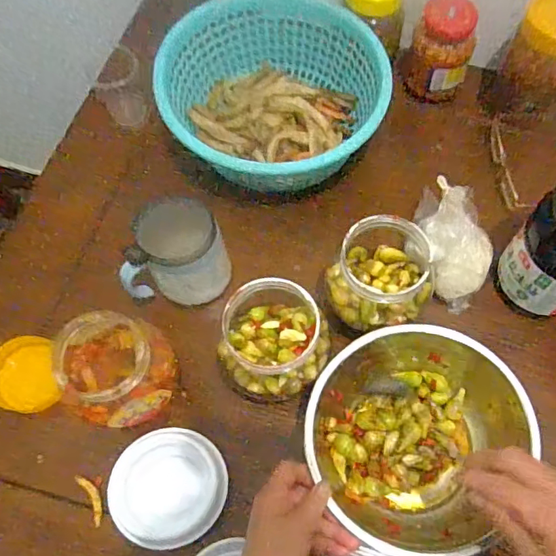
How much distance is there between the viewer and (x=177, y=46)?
663 mm

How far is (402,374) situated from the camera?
528 mm

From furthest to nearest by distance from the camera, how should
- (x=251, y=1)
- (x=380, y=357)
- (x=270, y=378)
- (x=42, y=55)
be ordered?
(x=42, y=55), (x=251, y=1), (x=380, y=357), (x=270, y=378)

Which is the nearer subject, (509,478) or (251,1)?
(509,478)

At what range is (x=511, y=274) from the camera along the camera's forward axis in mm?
542

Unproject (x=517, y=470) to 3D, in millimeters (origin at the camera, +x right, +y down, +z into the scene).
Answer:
(165, 132, 321)

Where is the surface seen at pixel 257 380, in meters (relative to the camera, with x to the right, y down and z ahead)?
(-0.020, 0.102, 0.496)

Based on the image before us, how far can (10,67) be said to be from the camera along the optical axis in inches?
38.59

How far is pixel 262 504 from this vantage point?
0.398 metres

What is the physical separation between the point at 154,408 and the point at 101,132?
41.7 centimetres

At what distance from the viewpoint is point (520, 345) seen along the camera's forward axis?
566 millimetres

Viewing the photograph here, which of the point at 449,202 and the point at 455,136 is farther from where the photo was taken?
the point at 455,136

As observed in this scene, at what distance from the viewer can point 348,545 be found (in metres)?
0.402

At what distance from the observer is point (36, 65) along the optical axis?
0.987 m

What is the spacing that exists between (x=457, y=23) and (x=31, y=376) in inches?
25.09

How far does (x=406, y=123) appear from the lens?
27.97 inches

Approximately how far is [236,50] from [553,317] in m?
0.526

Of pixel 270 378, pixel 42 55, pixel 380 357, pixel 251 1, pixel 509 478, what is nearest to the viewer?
pixel 509 478

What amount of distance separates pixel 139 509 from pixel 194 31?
55.5 cm

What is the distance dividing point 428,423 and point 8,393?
1.442 feet

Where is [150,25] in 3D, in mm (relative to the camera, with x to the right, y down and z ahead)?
(-172, -344, 779)

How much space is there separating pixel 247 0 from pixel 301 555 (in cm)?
63.5

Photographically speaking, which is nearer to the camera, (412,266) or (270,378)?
(270,378)
